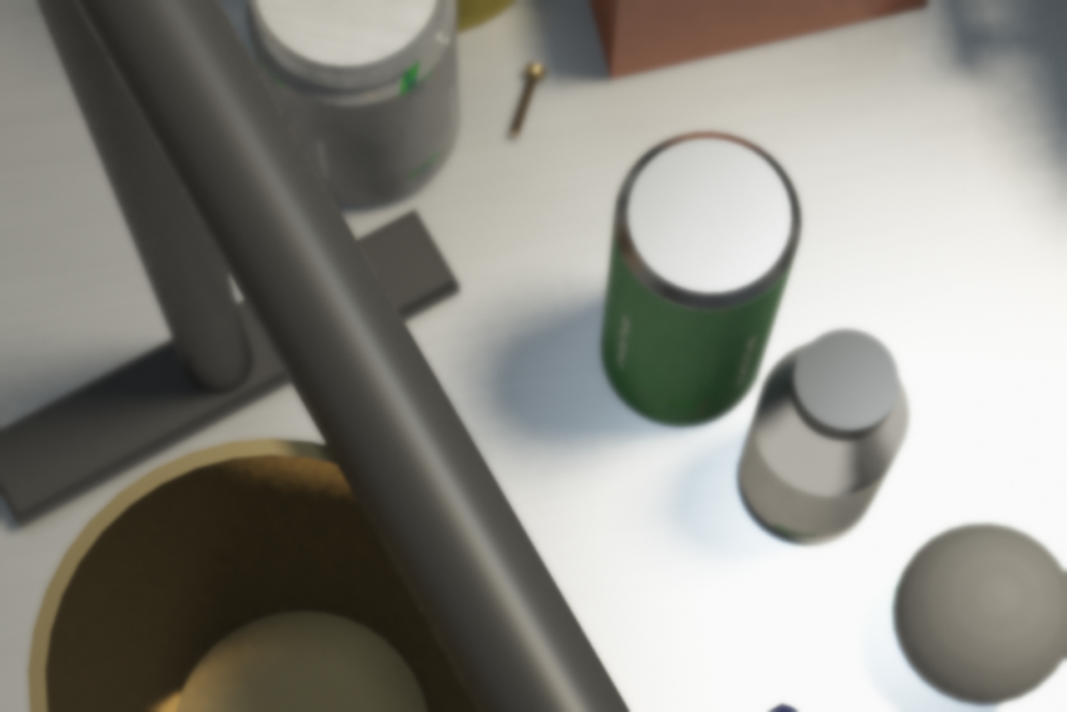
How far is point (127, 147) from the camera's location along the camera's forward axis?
26.66 inches

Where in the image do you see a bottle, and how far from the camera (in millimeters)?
(823,438), 793 millimeters

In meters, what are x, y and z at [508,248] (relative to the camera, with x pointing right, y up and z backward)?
(-0.008, 0.035, -0.915)

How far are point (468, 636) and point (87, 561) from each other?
0.233 feet

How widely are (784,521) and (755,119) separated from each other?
0.480 ft

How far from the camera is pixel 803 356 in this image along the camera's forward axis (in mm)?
784

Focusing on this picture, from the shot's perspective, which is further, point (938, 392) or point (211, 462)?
point (938, 392)

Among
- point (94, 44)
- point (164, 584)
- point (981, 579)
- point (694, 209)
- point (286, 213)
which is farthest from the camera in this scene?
point (981, 579)

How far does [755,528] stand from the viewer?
0.888 m

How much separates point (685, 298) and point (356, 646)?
0.807 feet

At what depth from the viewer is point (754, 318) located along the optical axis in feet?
2.608

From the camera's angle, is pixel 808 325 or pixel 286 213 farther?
pixel 808 325

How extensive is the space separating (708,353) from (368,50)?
133mm

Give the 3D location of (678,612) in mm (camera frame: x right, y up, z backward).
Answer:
(46, -81, -880)

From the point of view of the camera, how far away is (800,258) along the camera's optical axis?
3.000ft

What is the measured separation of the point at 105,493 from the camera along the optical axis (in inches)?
35.04

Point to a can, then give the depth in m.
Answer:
[697, 276], 0.771 m

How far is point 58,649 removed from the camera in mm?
477

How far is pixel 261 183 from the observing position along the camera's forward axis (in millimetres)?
474
